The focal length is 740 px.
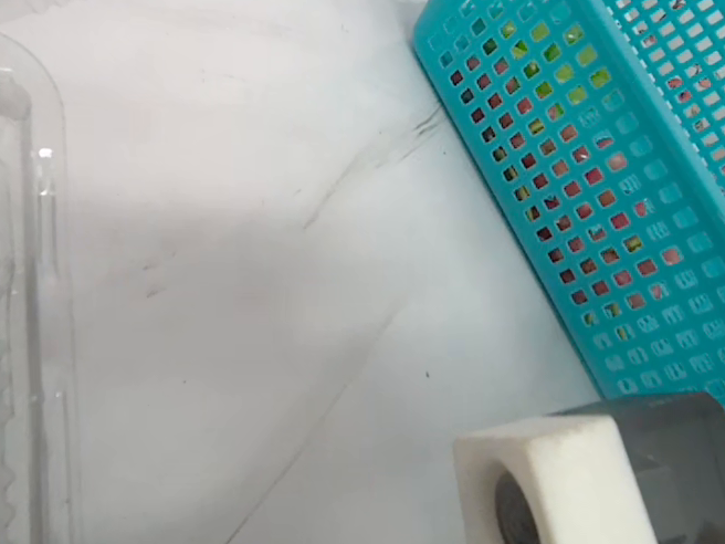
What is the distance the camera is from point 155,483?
0.212 meters

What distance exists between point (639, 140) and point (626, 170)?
0.014m

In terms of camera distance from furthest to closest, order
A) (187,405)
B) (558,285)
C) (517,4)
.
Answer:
(558,285) > (517,4) > (187,405)

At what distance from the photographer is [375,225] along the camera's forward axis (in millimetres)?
316

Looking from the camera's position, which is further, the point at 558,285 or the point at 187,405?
the point at 558,285

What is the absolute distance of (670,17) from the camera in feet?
1.613

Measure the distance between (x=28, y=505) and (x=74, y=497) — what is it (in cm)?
1.2

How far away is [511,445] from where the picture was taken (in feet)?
0.442

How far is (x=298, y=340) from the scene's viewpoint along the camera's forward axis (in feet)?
0.870

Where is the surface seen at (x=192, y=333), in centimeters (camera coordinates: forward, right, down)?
(23.7, -5.4, 1.7)

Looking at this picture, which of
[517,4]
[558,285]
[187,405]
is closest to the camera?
[187,405]

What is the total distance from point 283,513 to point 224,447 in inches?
1.03

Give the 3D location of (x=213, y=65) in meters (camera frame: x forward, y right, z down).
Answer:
(0.288, -0.060, -0.078)

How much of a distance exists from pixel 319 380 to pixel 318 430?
16mm

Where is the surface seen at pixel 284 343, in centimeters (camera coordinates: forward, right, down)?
(26.0, -2.7, 2.1)

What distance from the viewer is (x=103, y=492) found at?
20.3 centimetres

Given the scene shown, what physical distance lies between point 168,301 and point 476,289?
156 millimetres

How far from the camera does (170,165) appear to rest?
255 millimetres

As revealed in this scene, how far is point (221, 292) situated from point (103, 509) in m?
0.074

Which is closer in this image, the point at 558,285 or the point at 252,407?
the point at 252,407

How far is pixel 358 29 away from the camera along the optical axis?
365 millimetres

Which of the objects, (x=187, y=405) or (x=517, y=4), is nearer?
(x=187, y=405)

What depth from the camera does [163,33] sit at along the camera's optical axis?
10.85 inches
